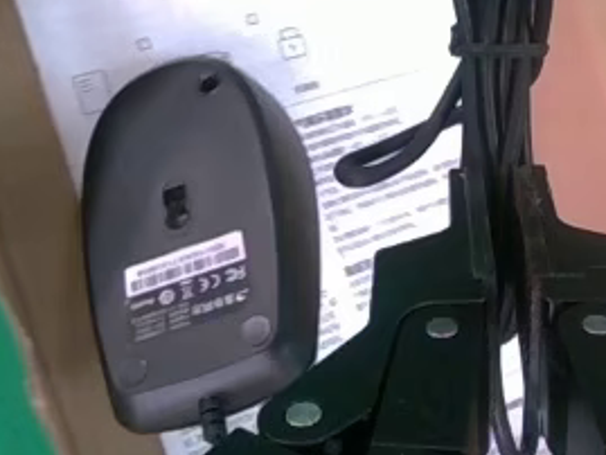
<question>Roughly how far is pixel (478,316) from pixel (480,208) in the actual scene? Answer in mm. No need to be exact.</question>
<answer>26 millimetres</answer>
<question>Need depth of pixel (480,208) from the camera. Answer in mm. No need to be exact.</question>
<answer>140 millimetres</answer>
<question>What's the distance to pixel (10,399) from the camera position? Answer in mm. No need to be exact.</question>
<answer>283 millimetres</answer>
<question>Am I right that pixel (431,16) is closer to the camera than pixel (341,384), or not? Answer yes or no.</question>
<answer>No</answer>
